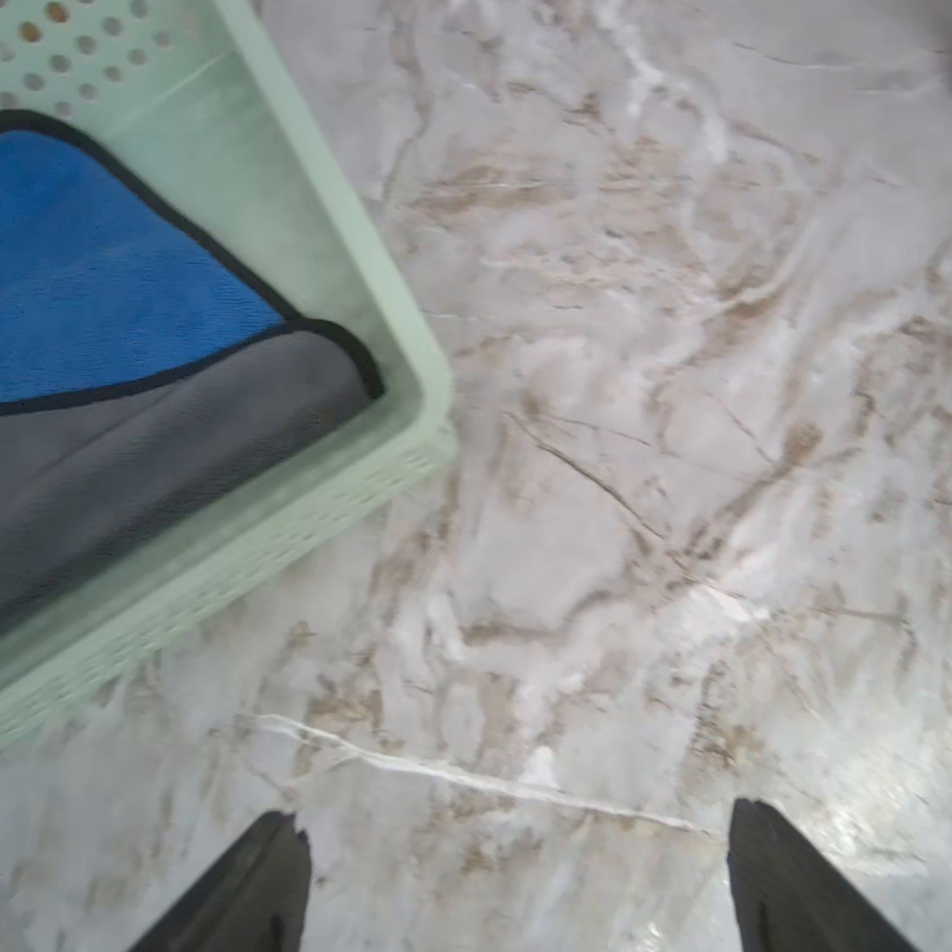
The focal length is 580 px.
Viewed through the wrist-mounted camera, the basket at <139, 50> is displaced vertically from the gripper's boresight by fourteen centimetres up.
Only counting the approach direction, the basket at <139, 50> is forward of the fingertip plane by twenty-seven centimetres.
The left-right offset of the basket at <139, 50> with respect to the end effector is eighteen centimetres to the left.
